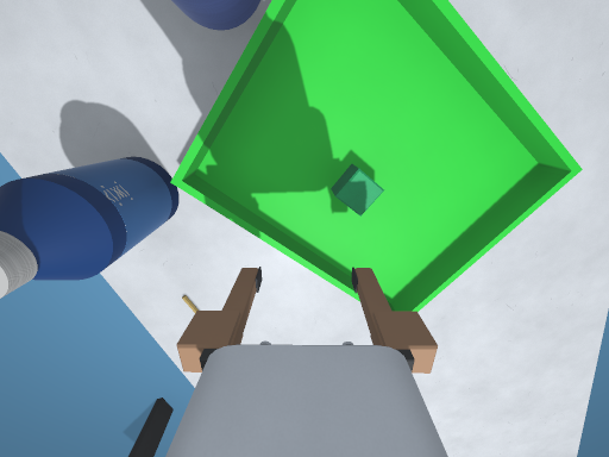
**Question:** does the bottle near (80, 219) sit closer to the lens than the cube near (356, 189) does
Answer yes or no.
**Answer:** Yes

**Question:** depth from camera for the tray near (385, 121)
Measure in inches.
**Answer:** Close to 8.0in.

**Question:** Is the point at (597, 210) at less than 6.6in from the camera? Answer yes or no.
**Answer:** No

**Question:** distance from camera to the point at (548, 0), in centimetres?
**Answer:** 17.9cm or so.

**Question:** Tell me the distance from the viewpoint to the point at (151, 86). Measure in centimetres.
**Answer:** That's 19.0cm.

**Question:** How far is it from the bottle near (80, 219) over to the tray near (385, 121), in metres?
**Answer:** About 0.219m.

